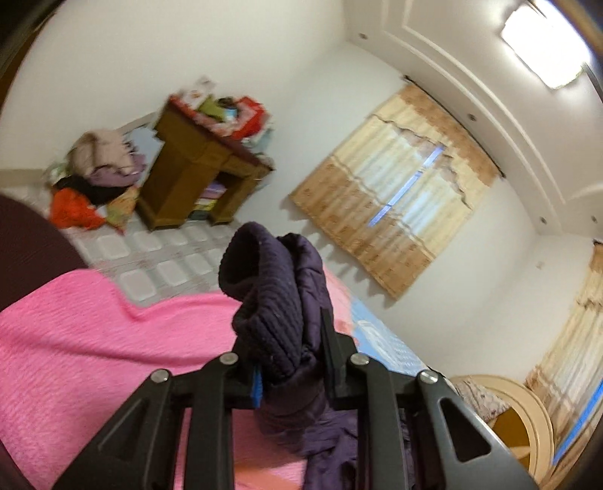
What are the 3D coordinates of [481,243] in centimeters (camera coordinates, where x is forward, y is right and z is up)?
(170.3, 182.9, 12.3)

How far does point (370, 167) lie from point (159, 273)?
1763 millimetres

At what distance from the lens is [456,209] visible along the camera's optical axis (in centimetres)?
170.8

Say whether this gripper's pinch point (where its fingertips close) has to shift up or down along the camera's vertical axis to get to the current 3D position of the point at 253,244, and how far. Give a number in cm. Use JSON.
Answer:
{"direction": "up", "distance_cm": 4.0}

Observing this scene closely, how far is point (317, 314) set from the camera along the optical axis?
0.095 m

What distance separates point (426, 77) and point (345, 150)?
3.781ft

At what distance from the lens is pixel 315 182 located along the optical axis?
1910mm

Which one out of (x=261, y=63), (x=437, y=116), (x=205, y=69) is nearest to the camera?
(x=205, y=69)

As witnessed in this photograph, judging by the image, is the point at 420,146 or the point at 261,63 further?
the point at 420,146

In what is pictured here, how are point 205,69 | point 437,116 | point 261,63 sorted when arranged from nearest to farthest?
point 205,69
point 261,63
point 437,116

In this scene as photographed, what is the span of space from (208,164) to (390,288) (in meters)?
1.718

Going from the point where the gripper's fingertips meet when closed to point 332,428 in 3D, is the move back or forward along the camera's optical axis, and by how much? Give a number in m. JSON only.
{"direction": "forward", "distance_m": 0.129}

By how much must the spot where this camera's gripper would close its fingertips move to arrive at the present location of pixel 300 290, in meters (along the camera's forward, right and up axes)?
(-0.033, 0.003, 0.020)

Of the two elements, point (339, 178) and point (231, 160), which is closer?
point (231, 160)

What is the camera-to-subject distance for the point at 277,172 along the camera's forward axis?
6.582ft

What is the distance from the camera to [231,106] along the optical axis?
4.468 ft

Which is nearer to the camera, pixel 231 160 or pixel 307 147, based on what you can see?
pixel 231 160

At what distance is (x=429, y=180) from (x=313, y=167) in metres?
1.060

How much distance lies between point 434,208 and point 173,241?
2073mm

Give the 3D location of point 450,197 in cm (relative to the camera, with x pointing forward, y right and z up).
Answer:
(171.0, 142.2, 53.4)

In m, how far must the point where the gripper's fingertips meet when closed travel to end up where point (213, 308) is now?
0.266

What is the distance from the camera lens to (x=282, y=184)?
201.3 cm

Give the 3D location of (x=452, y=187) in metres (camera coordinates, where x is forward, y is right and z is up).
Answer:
(1.692, 1.448, 0.623)

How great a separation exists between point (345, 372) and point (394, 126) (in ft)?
7.264

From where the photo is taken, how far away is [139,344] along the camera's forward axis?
0.191m

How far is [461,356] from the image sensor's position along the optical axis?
165.6cm

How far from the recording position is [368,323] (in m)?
0.993
